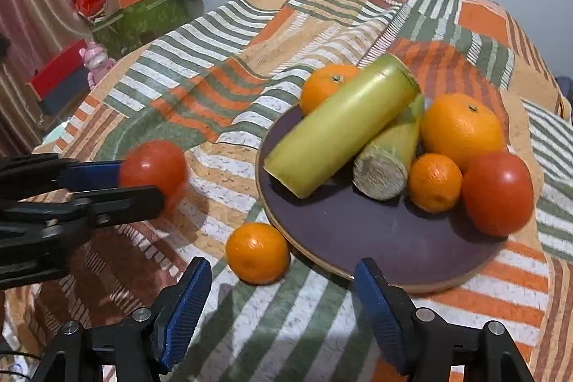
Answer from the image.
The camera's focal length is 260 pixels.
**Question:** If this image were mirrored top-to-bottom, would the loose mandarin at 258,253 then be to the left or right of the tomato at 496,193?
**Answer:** Left

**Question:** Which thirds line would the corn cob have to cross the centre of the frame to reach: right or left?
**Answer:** Left

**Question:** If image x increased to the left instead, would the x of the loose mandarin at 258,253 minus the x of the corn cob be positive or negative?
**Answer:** Positive

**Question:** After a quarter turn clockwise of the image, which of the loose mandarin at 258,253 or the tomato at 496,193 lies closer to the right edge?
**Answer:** The tomato

